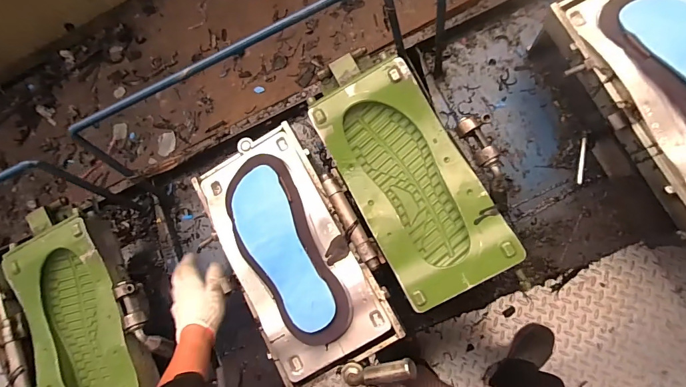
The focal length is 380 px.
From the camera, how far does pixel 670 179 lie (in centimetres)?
51.5

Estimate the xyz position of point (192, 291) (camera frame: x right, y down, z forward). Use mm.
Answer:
(-250, 163, 624)

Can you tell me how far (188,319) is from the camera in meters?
0.602

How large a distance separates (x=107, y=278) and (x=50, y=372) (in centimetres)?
19.5

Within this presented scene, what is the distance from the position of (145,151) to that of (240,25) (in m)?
0.397

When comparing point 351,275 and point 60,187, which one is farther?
point 60,187

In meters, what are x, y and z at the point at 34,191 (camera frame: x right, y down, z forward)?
(-0.869, -0.005, 1.059)

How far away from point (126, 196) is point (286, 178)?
18.54 inches

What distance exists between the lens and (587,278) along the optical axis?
1332 mm

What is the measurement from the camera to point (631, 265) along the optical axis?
51.87 inches

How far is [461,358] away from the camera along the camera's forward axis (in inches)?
53.44

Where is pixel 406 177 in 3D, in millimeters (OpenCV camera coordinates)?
(103, -25, 608)

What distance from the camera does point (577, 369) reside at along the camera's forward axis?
1289 mm

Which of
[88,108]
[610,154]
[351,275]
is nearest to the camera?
[351,275]

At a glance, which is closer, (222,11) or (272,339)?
(272,339)

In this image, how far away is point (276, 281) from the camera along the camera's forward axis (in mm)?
568

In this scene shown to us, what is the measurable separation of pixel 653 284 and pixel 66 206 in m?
1.733

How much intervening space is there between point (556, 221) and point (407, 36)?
47.3cm

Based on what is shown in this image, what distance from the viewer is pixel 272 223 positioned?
1.859 ft

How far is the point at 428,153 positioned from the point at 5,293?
31.66 inches

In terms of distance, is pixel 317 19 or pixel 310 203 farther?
pixel 317 19

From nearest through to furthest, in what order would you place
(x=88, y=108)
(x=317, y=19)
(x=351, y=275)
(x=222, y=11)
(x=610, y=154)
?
(x=351, y=275), (x=610, y=154), (x=317, y=19), (x=222, y=11), (x=88, y=108)

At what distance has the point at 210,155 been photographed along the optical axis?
0.844 metres
